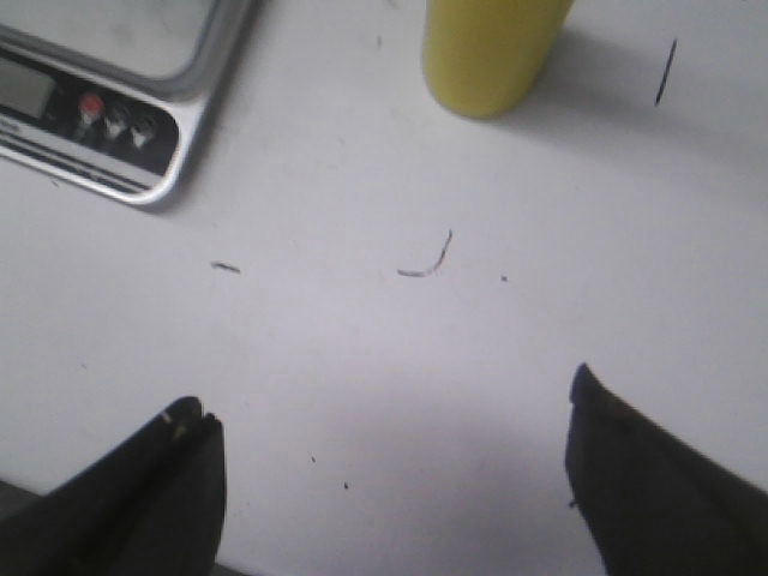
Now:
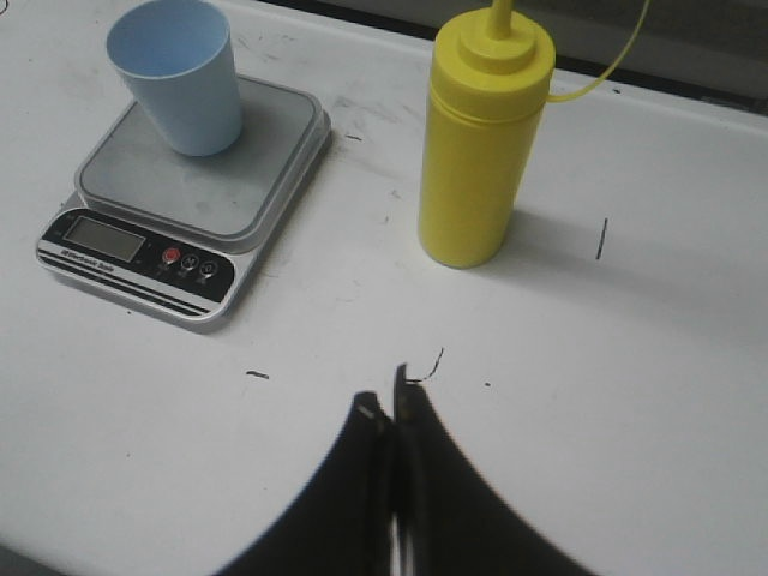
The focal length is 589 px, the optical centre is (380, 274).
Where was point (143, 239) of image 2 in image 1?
[51, 82]
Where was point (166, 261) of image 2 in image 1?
[87, 115]
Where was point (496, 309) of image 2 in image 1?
[521, 174]
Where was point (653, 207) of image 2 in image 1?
[739, 24]
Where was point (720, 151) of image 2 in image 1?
out of view
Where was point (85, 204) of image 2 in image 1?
out of view
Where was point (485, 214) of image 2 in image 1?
[522, 55]
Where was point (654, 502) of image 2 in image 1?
[688, 409]
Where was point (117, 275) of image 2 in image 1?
[25, 137]
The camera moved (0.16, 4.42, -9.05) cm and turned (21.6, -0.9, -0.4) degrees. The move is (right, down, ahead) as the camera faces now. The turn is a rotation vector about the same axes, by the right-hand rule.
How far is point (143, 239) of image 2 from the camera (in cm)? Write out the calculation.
Same point in image 1: (51, 82)
Lens distortion: small
With the camera's turn undone = (51, 82) rotated by (-21.6, 0.9, 0.4) degrees = (79, 309)
Parallax in y = 309 − 239 = 70 px
Pixels from centre = 309 − 274 = 35 px
Depth = (focal length × move down − pixels from centre × move ahead) ÷ parallax = (589 × 4.42 − 35 × (-9.05)) ÷ 70 = (2603.38 − (-316.75)) ÷ 70 = 2920.13 ÷ 70 = 41.7 cm
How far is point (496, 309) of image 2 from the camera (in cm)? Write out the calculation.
Same point in image 1: (521, 174)
Lens distortion: small
With the camera's turn undone = (521, 174) rotated by (-21.6, 0.9, 0.4) degrees = (532, 400)
Parallax in y = 400 − 309 = 91 px
Pixels from centre = 400 − 274 = 126 px
Depth = (focal length × move down − pixels from centre × move ahead) ÷ parallax = (589 × 4.42 − 126 × (-9.05)) ÷ 91 = (2603.38 − (-1140.3)) ÷ 91 = 3743.68 ÷ 91 = 41.1 cm
